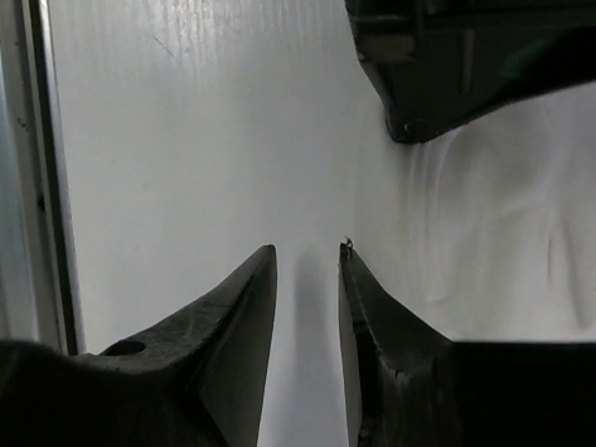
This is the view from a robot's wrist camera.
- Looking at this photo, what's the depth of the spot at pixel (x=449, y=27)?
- Around 77 mm
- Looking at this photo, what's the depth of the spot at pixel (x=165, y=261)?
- Around 191 mm
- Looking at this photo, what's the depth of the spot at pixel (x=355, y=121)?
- Around 180 mm
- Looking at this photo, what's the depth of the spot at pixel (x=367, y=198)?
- Around 185 mm
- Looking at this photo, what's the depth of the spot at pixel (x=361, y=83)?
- Around 177 mm
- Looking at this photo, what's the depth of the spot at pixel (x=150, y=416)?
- Around 53 mm
